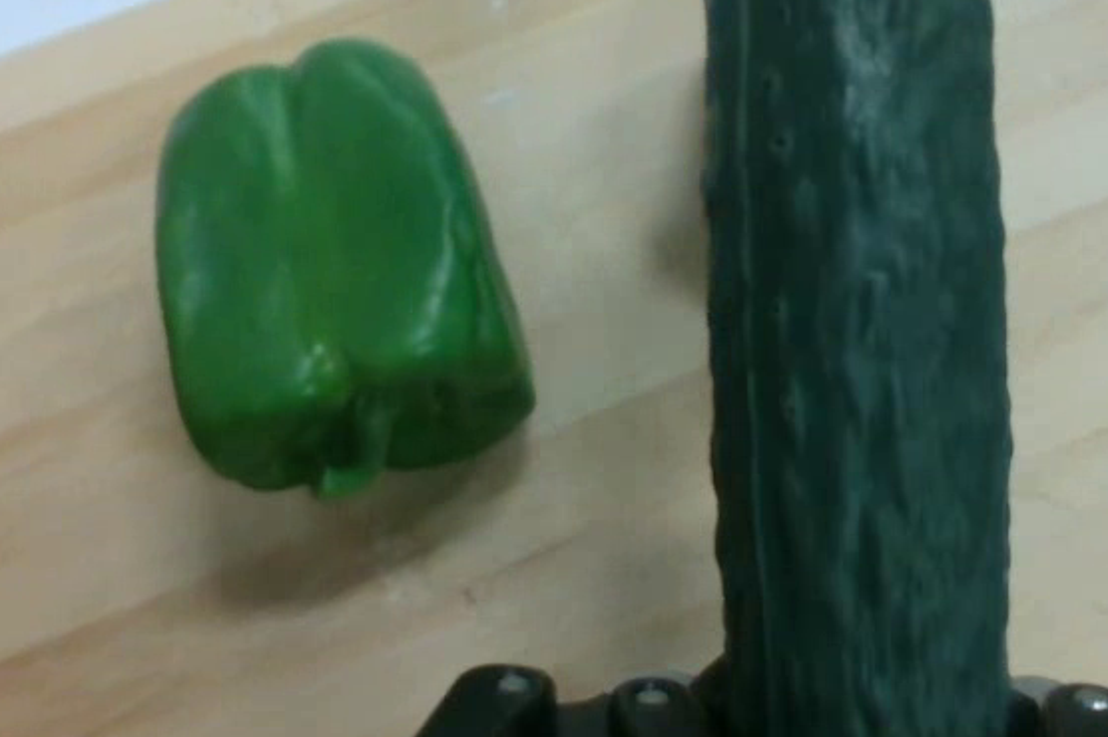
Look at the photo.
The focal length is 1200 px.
- How far into the scene is the green pepper seen at column 333, row 291, counting from the camera? Give it in millimeters. Format: JSON
- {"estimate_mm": 221}
- Width of the green pepper seen at column 333, row 291 greater than 50 millimetres? Format: JSON
- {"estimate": true}
- Between the cucumber seen at column 855, row 359 and the green pepper seen at column 333, row 291, what's the distance? Give it in millimeters. Format: JSON
- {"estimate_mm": 125}
